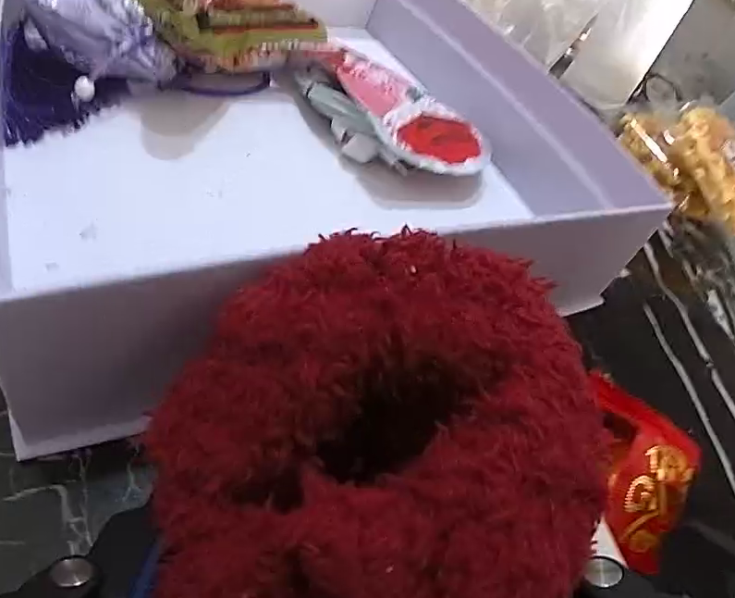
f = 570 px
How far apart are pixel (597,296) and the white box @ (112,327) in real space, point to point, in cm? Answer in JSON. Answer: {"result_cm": 19.7}
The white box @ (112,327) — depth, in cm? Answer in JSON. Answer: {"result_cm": 9.9}
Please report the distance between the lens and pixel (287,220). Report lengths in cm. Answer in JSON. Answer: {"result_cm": 19.6}
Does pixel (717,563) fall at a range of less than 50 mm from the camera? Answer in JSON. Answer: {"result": false}
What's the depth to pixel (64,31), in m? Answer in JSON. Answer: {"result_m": 0.177}
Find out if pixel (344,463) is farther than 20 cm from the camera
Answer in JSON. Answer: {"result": false}
